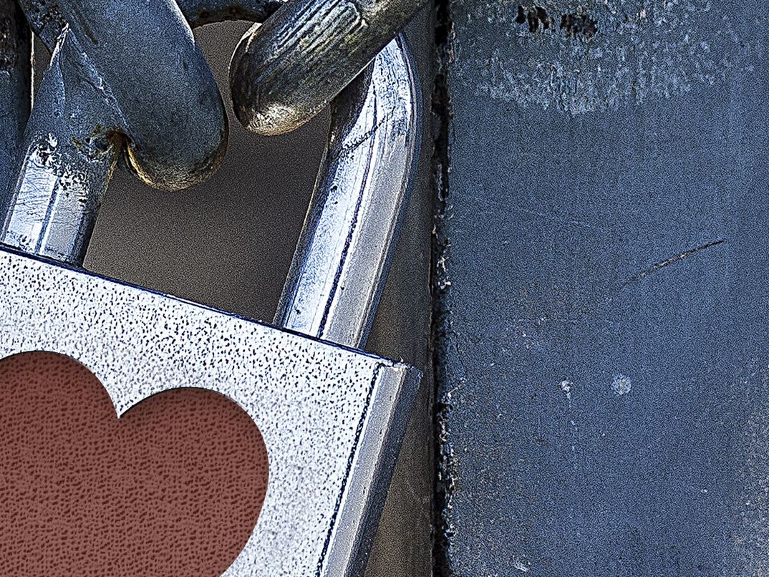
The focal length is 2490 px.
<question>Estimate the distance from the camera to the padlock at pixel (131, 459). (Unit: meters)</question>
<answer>0.245 m</answer>
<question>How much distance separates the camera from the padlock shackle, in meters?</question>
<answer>0.254 m</answer>
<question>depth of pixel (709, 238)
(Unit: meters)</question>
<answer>0.279 m</answer>
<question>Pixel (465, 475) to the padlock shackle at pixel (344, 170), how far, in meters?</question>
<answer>0.043 m</answer>
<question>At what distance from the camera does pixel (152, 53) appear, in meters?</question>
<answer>0.241 m</answer>
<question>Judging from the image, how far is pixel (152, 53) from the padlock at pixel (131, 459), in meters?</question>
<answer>0.040 m</answer>
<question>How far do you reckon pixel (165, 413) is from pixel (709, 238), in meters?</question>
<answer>0.070 m</answer>
